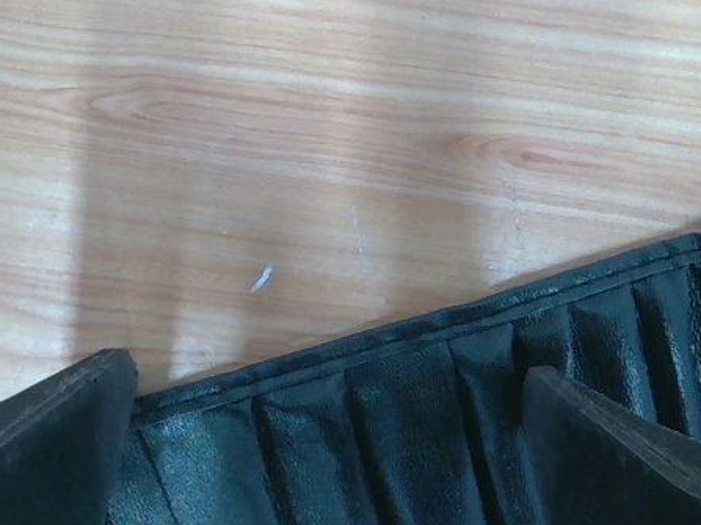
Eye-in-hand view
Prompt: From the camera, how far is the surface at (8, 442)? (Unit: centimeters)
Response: 9.1 centimeters

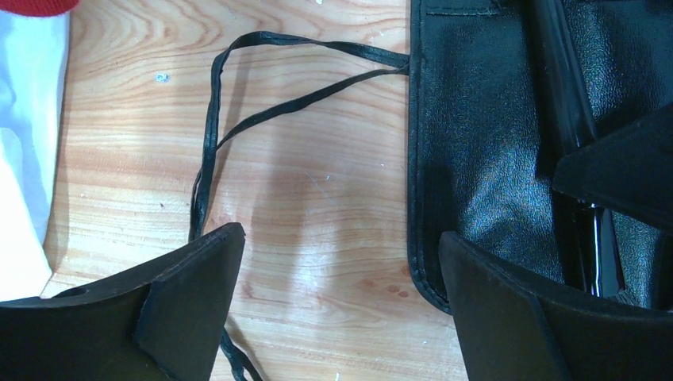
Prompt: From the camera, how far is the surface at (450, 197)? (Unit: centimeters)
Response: 14.9 centimeters

